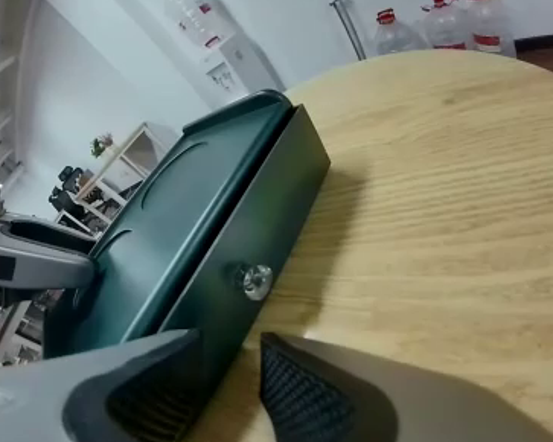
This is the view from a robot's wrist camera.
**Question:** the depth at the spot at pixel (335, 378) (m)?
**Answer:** The spot at pixel (335, 378) sits about 0.066 m away.

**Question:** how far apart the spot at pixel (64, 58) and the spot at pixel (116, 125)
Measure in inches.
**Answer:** Approximately 38.3 in.

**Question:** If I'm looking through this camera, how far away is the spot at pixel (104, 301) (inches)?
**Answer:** The spot at pixel (104, 301) sits about 4.6 in away.

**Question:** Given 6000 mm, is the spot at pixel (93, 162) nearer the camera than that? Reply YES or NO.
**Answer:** YES.

